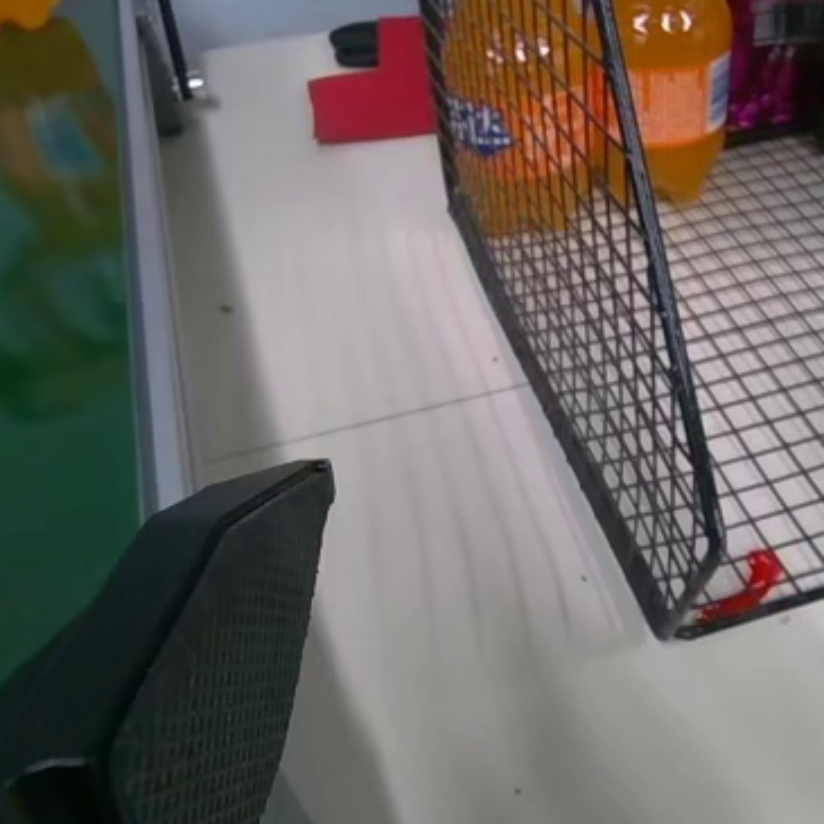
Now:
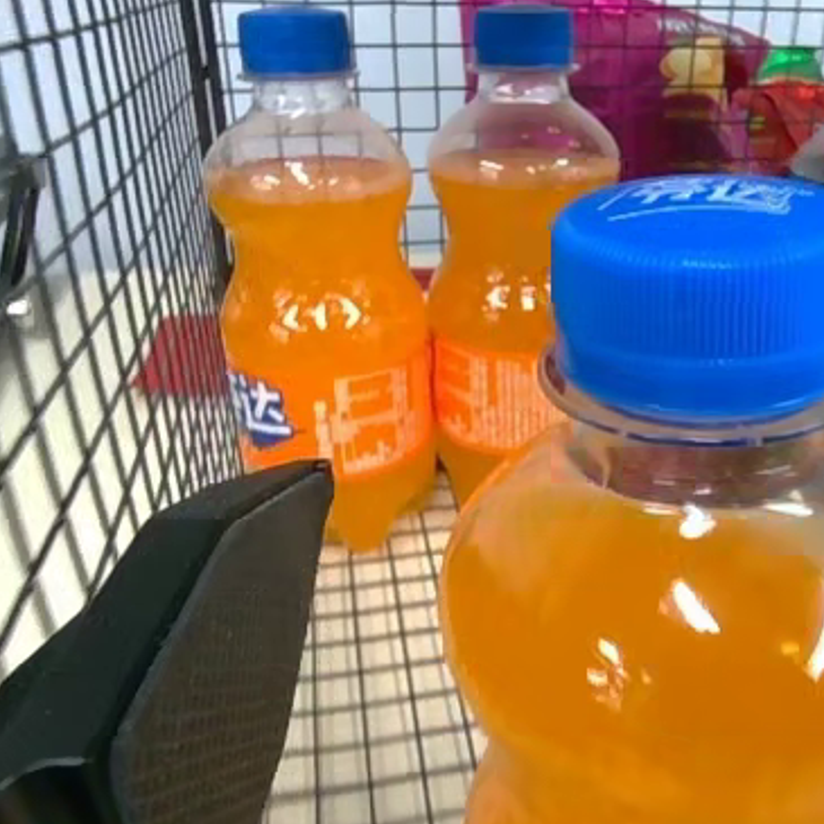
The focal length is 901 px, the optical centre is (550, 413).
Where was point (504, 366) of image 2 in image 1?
[655, 78]
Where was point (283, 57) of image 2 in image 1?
out of view
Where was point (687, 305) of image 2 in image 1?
moved
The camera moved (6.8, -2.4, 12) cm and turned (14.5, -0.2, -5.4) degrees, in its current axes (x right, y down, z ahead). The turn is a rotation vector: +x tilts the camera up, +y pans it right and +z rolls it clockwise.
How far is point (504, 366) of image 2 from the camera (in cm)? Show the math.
Match in image 1: (655, 78)
Lens distortion: small
With the camera's turn undone = (655, 78) rotated by (-14.5, 0.2, 5.4) degrees = (671, 330)
Disparity in x = 671 - 504 = 167 px
Pixels from centre = 671 - 550 = 121 px
Depth = (focal length * move right - pixels from centre * move ahead) / disparity = (901 * 6.8 - 121 * 12) / 167 = (6126.8 - 1452) / 167 = 4674.8 / 167 = 28.0 cm
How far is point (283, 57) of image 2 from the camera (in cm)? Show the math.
Match in image 1: out of view, so can't triangulate
Depth by eye: about 25.3 cm
